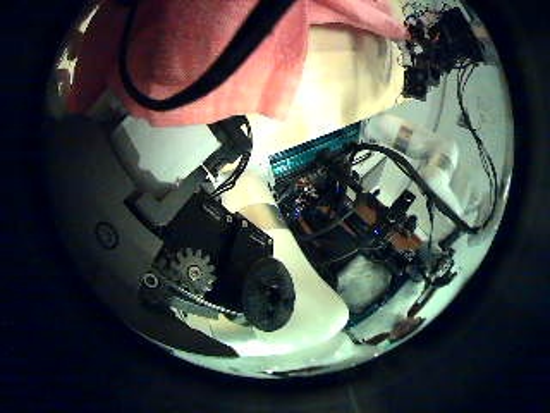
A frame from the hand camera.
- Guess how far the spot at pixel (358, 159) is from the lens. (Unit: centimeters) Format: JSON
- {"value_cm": 47.9}
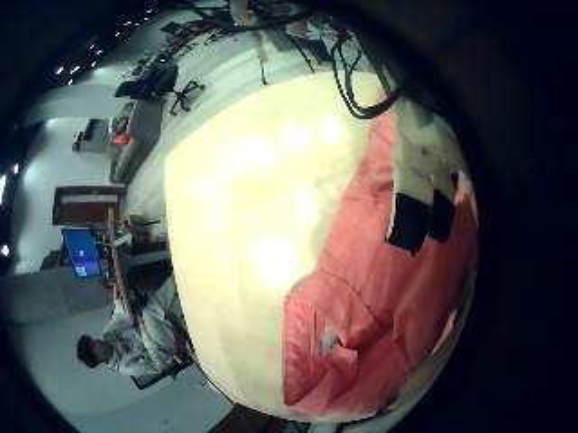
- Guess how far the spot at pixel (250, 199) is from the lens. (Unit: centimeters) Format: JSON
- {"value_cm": 17.2}
